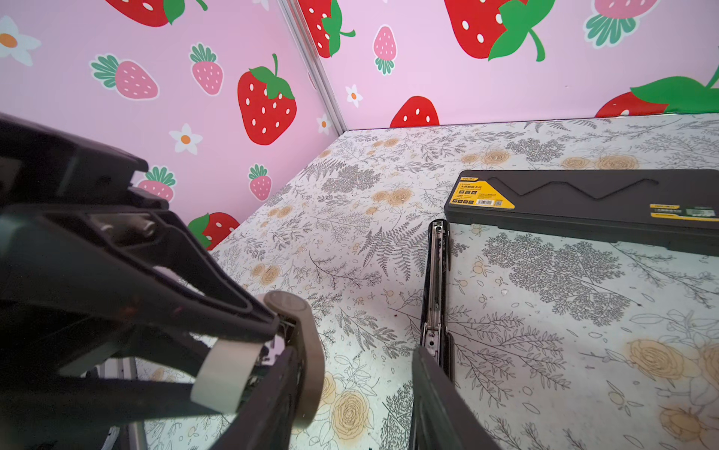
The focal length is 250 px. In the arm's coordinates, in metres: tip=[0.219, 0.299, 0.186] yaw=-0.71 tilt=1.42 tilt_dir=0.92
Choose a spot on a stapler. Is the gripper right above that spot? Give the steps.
Stapler: at (436, 280)
Going straight down, the gripper lands: below the image
Error right in the image ≈ 0.041 m
Error up in the image ≈ 0.138 m
Image right, in the arm's axes = (cos(yaw), sin(yaw)) = (cos(-0.71), sin(-0.71)) = (0.758, -0.652)
Image up, in the arm's axes = (-sin(yaw), cos(yaw)) = (0.652, 0.758)
Move = error right × image right + error up × image up = 0.041 × (0.758, -0.652) + 0.138 × (0.652, 0.758) = (0.121, 0.078) m
New position = tip + move = (0.219, 0.299) + (0.121, 0.078) = (0.340, 0.377) m
Distance to move = √(0.121² + 0.078²) = 0.144 m
Lined up (within 0.02 m)? 0.144 ≥ 0.02, so no
